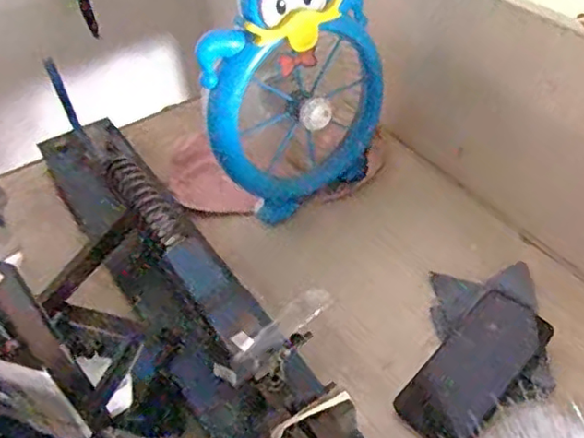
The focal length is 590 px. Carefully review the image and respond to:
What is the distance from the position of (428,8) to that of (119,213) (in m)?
0.43

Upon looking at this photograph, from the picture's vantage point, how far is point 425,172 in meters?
0.77

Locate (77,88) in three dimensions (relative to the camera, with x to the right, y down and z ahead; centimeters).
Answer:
(-46.8, -29.2, 134.2)

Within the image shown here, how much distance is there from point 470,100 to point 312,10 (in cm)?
23.6

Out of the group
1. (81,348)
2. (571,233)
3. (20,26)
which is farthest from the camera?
(20,26)

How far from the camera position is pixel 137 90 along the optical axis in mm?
1430

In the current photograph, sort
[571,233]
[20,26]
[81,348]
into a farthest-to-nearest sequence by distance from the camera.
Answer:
[20,26] → [571,233] → [81,348]

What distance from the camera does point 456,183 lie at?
0.77 metres

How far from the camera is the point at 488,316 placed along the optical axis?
1.903 ft

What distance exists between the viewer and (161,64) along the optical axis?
4.700ft

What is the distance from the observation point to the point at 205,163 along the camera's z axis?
0.84 m

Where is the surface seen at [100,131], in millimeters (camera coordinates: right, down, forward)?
(-263, -124, 847)

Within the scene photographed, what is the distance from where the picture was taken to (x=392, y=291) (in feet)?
2.43

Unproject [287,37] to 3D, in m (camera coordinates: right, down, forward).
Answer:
(-0.004, -0.193, 0.612)

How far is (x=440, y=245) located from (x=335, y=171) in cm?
16.9

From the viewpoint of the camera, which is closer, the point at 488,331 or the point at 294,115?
the point at 488,331

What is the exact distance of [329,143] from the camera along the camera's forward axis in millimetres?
841

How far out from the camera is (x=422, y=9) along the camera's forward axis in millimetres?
692

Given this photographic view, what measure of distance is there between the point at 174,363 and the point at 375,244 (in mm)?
305

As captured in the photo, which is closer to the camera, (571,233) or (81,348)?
(81,348)

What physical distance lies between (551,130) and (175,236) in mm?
449

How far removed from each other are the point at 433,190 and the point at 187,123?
0.37 m

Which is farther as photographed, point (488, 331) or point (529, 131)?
point (529, 131)
